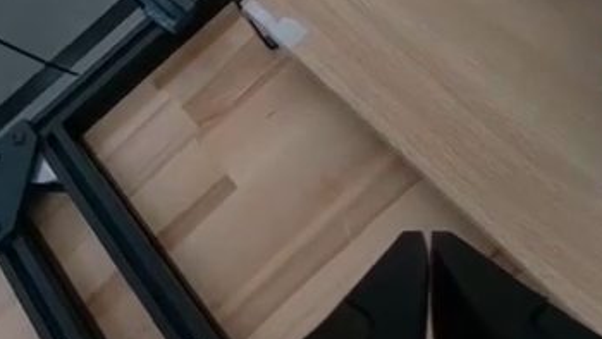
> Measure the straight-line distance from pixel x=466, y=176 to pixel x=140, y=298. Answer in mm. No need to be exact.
178 mm
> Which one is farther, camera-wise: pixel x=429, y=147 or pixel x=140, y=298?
pixel x=140, y=298
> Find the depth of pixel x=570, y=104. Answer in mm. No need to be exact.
235 mm
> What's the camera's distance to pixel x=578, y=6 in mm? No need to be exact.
248 mm
